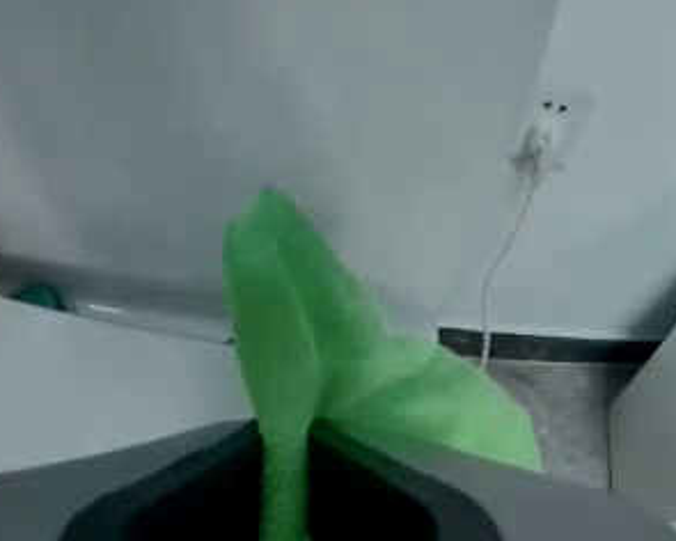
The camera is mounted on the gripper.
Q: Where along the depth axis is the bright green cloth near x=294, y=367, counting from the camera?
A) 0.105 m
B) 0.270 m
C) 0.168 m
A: A
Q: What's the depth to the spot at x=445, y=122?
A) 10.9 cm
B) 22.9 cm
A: A
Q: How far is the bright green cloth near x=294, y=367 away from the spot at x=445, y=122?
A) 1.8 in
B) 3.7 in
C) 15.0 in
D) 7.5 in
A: B
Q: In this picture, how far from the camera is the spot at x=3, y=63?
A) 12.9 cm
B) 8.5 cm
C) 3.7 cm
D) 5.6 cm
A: B
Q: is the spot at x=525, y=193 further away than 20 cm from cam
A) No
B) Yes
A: B
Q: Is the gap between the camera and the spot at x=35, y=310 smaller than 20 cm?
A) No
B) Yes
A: B
